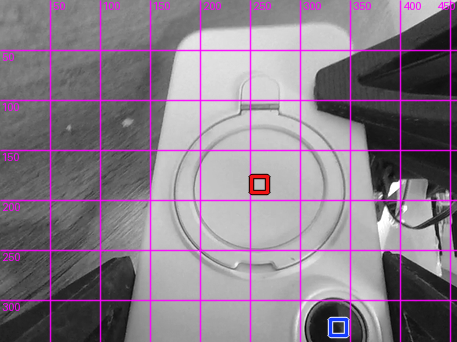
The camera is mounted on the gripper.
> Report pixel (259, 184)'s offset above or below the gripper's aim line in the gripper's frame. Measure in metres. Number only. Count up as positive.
0.02
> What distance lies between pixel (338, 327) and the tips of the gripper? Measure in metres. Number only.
0.03
